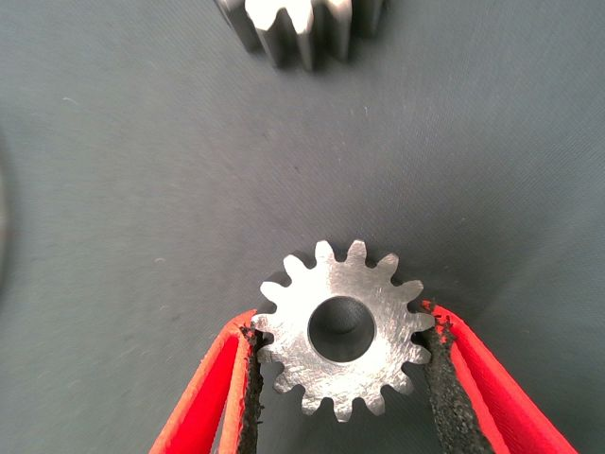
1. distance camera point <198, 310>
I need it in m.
It's about 0.114 m away.
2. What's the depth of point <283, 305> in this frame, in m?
It's roughly 0.083 m from the lens.
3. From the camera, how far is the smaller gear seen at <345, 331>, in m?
The depth is 0.096 m.
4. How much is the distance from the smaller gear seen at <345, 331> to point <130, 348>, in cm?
It comes to 7.1 cm.
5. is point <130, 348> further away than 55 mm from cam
Yes.
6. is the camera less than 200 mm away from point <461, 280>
Yes.
